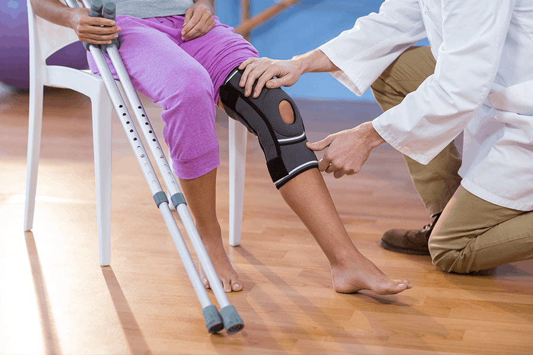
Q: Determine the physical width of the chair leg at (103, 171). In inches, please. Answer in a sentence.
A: A gripper closing on the chair leg at (103, 171) needs an opening of about 1.6 in.
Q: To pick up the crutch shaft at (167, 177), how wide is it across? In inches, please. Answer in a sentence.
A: The real width of the crutch shaft at (167, 177) is roughly 0.9 in.
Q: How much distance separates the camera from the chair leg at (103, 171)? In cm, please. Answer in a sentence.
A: The z-distance from the camera to the chair leg at (103, 171) is 221.2 cm.
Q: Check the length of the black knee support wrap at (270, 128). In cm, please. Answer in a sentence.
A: The estimate for the length of the black knee support wrap at (270, 128) is 30.4 cm.
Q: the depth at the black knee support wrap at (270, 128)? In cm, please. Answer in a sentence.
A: The black knee support wrap at (270, 128) appears at a camera distance of 203.8 cm.
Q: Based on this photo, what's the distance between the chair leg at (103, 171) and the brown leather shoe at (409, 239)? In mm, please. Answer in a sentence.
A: The Euclidean distance from the chair leg at (103, 171) to the brown leather shoe at (409, 239) measures 916 mm.
